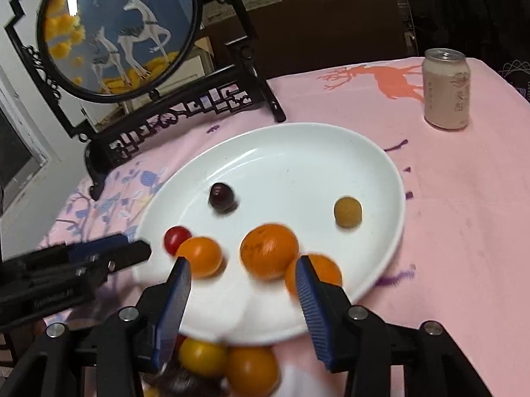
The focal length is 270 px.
If I tell someone to run a cable straight from the camera to one object, which needs less cable, the round deer screen or the mandarin at x=269, y=251? Format: JSON Answer: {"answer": "the mandarin"}
Which side of the image centre is crowded by the round deer screen, left or right? Format: JSON Answer: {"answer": "left"}
Were the round deer screen exchanged with an item placed at the very middle of the picture, in which direction, left or right, would the item be carried? Format: JSON Answer: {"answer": "left"}
If the mandarin at x=269, y=251 and the round deer screen swapped places, would the mandarin at x=269, y=251 end up farther from the camera than it is now? Format: JSON Answer: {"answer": "yes"}
If you covered the right half of this photo with your hand, would most of the red tomato at x=176, y=239 still be visible? Format: JSON Answer: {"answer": "yes"}
In the image, which direction should the orange tomato at x=200, y=257 be nudged to increase its distance from the small tan fruit at x=348, y=212, right or left? Format: JSON Answer: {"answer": "left"}
